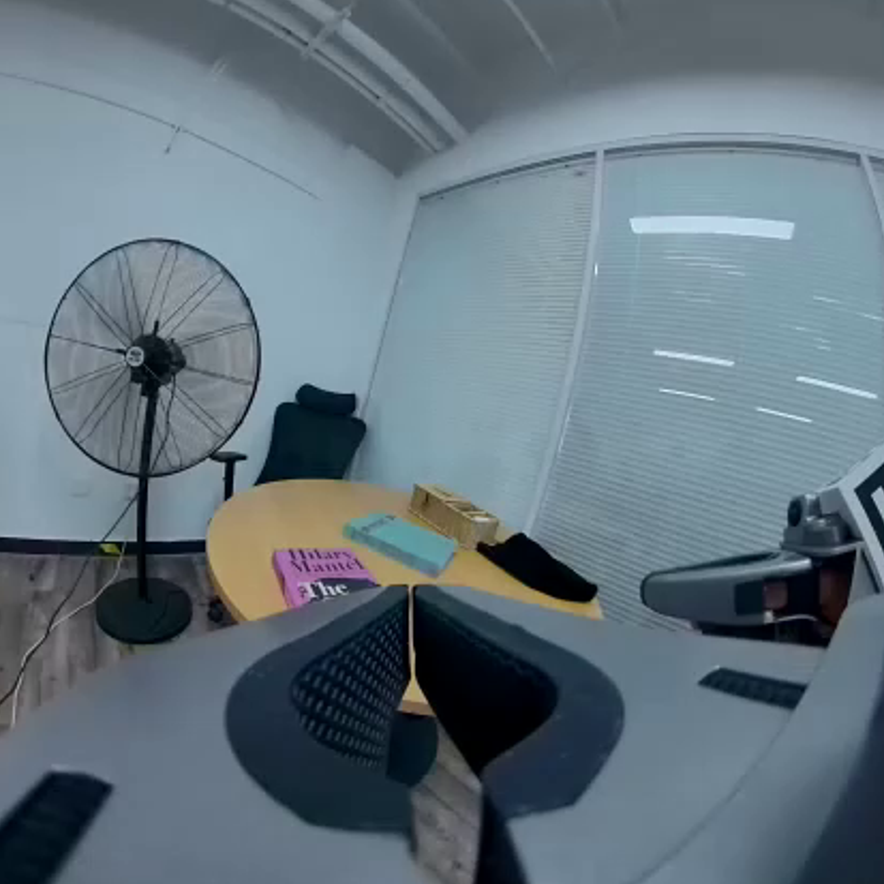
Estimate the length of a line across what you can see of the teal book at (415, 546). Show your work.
Actual span ≈ 25.4 cm
Opposite edges: (352, 519), (450, 562)
Span in pixels = √((450 − 352)² + (562 − 519)²) = 107 px
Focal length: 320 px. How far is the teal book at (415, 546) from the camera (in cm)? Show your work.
Distance = focal length × actual span ÷ span in pixels = 320 × 25.4 ÷ 107 = 76.0 cm
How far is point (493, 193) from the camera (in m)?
1.378
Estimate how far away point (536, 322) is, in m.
1.187
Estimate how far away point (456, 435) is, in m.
1.393
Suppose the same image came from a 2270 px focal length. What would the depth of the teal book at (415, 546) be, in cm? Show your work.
Distance = focal length × actual span ÷ span in pixels = 2270 × 25.4 ÷ 107 = 538.9 cm
